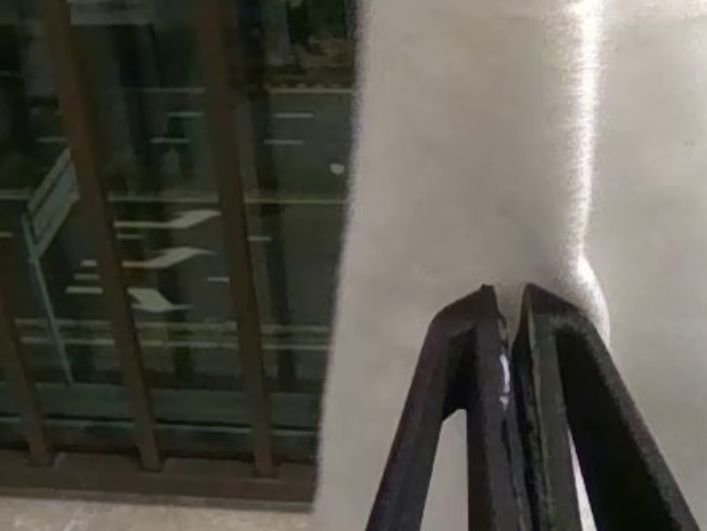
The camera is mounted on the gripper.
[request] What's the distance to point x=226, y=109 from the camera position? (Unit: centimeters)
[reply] Depth: 97.4 centimeters.
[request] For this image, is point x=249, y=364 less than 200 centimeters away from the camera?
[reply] Yes
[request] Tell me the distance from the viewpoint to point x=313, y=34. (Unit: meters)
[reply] 0.927 meters, roughly.
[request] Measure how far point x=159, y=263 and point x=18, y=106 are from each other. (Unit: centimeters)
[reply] It's about 20.2 centimeters.
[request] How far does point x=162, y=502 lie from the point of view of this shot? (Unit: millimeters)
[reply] The camera is 1220 millimeters from point x=162, y=502.
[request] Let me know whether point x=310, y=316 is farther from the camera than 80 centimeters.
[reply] Yes
